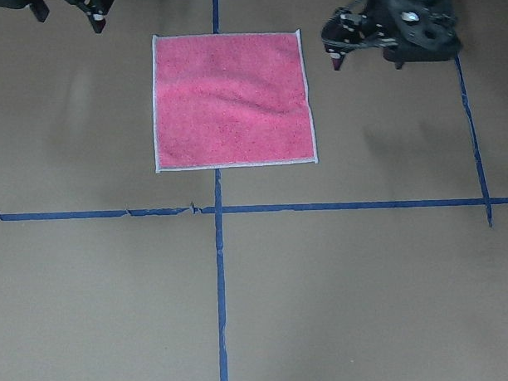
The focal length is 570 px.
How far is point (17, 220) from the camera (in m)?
0.817
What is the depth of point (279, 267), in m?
0.808
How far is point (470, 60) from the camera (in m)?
0.963
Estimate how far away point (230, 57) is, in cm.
93.2
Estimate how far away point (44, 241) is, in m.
0.808
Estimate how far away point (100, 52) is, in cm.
93.1
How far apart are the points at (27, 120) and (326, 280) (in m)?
0.509
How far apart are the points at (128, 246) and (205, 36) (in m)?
0.364
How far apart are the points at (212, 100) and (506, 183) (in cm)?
47.1
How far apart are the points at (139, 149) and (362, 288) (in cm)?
38.5
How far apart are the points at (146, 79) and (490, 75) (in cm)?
56.6
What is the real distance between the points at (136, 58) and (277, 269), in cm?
40.9
